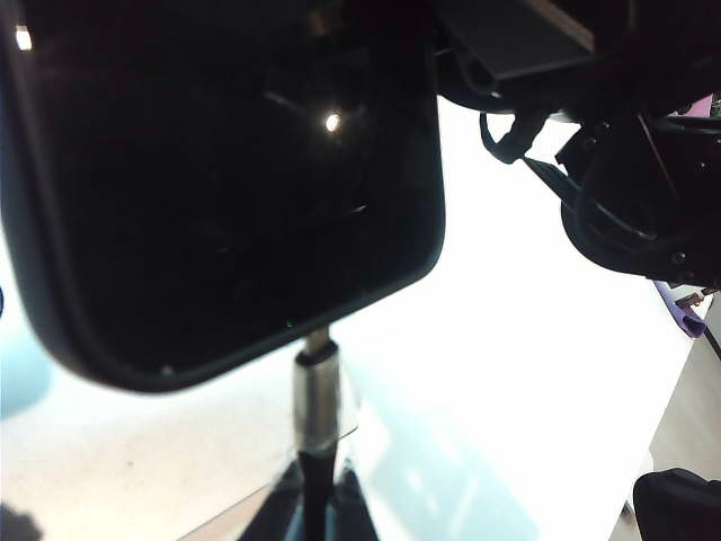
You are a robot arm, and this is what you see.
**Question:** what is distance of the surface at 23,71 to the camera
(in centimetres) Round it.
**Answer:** 5cm

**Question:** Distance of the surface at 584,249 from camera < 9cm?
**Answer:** No

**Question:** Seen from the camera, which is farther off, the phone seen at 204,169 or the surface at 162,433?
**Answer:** The surface at 162,433

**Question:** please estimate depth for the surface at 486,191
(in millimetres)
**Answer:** 641mm

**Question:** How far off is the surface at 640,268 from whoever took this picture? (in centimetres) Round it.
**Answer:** 20cm

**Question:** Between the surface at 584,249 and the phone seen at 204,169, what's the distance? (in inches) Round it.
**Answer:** 7in

